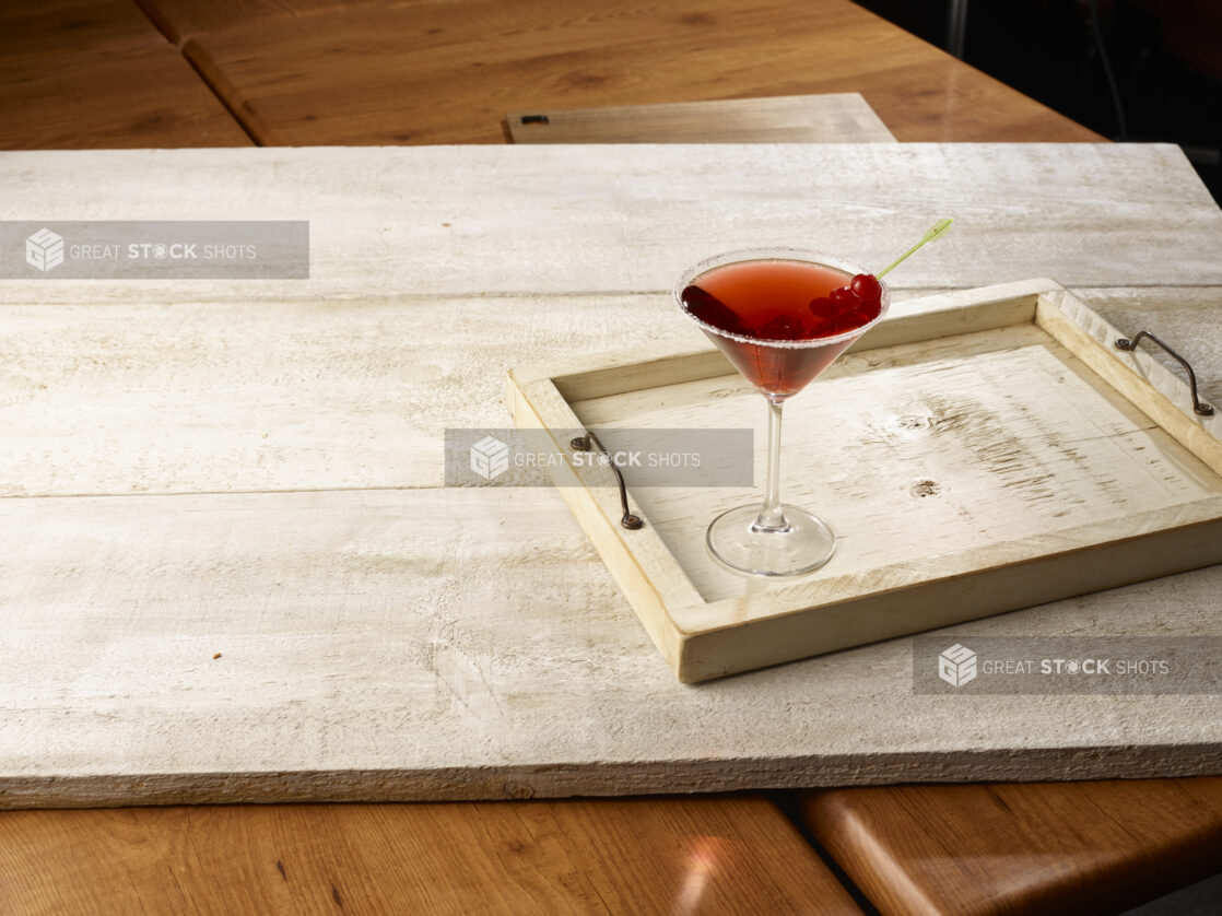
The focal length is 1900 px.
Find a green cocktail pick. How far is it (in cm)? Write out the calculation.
Pixel: (924, 239)
Edge pixels: (876, 277), (952, 219)
Span in pixels = sqrt((952 - 876)**2 + (277 - 219)**2) = 96 px
Physical span ~ 5.2 cm
Depth = focal length * physical span / span in pixels = 1900 * 5.2 / 96 = 102.9 cm
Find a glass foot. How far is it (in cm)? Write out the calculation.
Pixel: (772, 542)
Edge pixels: (706, 539), (835, 547)
Span in pixels = sqrt((835 - 706)**2 + (547 - 539)**2) = 129 px
Physical span ~ 7.0 cm
Depth = focal length * physical span / span in pixels = 1900 * 7.0 / 129 = 103.1 cm
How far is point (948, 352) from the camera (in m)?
1.220
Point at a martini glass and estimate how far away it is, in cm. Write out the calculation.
Pixel: (777, 367)
Edge pixels: (773, 573), (779, 248)
Span in pixels = sqrt((779 - 773)**2 + (573 - 248)**2) = 325 px
Physical span ~ 17.6 cm
Depth = focal length * physical span / span in pixels = 1900 * 17.6 / 325 = 102.9 cm
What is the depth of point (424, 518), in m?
1.086
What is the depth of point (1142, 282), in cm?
134.5
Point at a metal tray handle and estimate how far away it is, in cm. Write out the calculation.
Pixel: (1182, 362)
Edge pixels: (1136, 335), (1212, 408)
Span in pixels = sqrt((1212 - 1136)**2 + (408 - 335)**2) = 105 px
Physical span ~ 6.2 cm
Depth = focal length * physical span / span in pixels = 1900 * 6.2 / 105 = 112.2 cm
